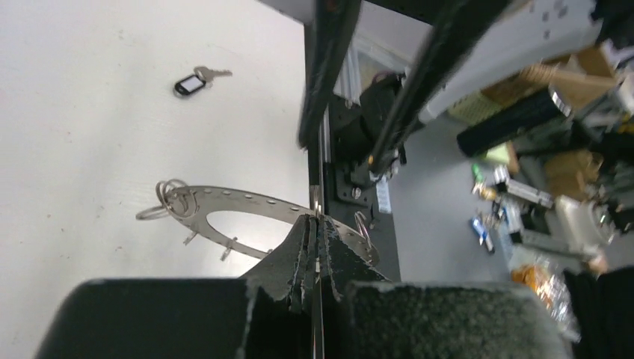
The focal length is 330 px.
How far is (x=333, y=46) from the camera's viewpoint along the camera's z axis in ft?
0.382

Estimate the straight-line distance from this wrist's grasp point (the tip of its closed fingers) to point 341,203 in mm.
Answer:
336

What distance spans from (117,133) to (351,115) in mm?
349

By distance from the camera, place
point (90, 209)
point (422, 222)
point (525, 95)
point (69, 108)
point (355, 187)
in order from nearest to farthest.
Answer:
point (90, 209) < point (69, 108) < point (355, 187) < point (422, 222) < point (525, 95)

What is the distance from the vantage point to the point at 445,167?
2.260ft

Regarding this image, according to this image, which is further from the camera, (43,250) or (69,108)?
(69,108)

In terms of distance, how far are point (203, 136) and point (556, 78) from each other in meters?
0.706

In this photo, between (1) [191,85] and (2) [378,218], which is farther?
(2) [378,218]

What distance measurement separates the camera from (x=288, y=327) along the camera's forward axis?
0.050m

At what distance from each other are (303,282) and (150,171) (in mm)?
327

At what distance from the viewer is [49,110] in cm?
31.5

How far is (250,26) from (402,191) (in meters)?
0.376

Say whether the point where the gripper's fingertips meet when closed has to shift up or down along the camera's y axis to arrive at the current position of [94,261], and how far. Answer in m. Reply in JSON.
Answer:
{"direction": "down", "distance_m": 0.053}

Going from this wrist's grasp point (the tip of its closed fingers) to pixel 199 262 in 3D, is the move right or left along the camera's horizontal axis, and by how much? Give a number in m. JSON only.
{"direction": "left", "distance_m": 0.126}

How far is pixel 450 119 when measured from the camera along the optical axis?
0.787 m

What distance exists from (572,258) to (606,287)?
0.445 feet

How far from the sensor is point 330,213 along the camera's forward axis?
0.467 meters

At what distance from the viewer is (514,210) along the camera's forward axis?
793mm

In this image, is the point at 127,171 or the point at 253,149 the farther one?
the point at 253,149

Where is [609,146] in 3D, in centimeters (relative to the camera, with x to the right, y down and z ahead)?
(283.9, -35.5, 315.4)

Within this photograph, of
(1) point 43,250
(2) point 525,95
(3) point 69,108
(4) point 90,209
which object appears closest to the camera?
(1) point 43,250

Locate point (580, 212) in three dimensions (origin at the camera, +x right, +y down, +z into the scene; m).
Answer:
(0.709, 0.083, 0.877)

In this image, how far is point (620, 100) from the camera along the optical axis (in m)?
2.823

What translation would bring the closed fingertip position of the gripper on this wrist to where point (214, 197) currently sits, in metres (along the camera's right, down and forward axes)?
(-0.054, -0.011, 0.021)

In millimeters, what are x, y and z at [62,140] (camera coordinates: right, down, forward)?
(-252, -41, 311)

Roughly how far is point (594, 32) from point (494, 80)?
0.097m

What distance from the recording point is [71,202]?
0.297 metres
